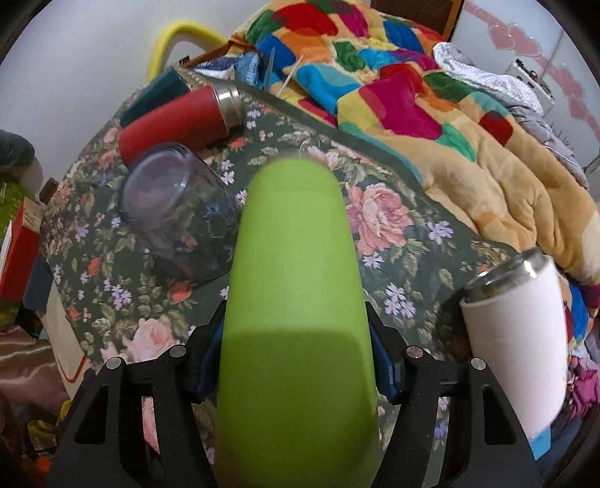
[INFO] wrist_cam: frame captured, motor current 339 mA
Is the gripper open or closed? Closed around a green object
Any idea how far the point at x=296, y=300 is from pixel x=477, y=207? About 366 millimeters.
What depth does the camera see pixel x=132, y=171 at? 107 millimeters, roughly.
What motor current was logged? 339 mA
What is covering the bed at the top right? A colourful patchwork-style blanket
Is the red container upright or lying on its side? Lying on its side
